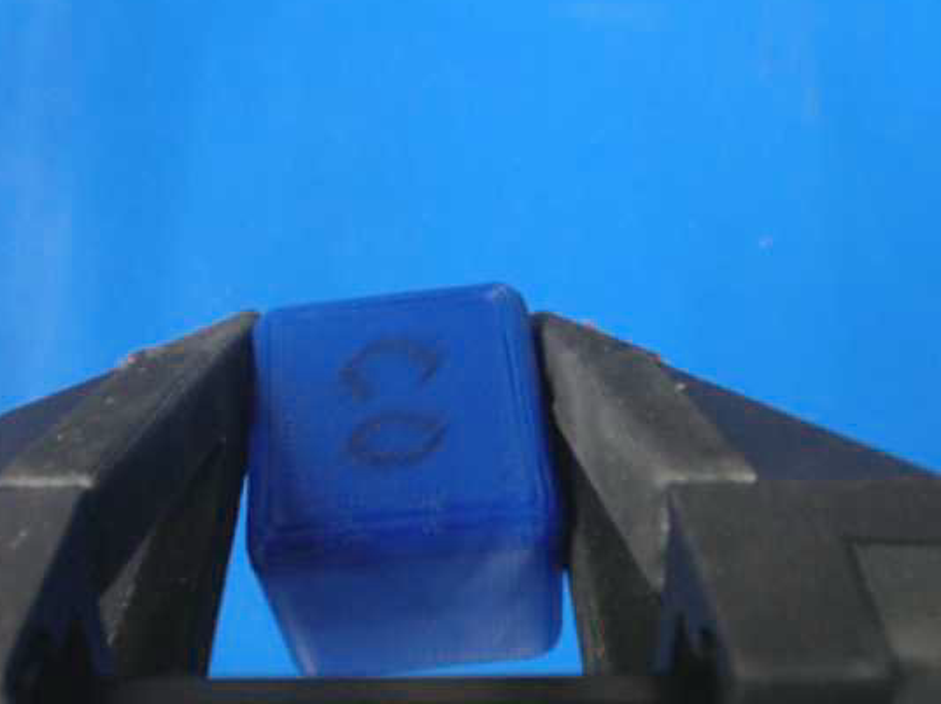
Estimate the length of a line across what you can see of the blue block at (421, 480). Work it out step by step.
Actual size ≈ 3.4 cm
Edge pixels: (249, 500), (550, 466)
Apparent size = √((550 − 249)² + (500 − 466)²) = 303 px
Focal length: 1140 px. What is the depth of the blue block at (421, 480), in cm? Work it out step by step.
Distance = focal length × actual size / apparent size = 1140 × 3.4 / 303 = 12.8 cm
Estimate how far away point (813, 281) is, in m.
0.35
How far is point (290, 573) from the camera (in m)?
0.13
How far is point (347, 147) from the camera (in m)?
0.36
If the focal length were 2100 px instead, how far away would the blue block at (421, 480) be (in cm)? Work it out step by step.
Distance = focal length × actual size / apparent size = 2100 × 3.4 / 303 = 23.6 cm
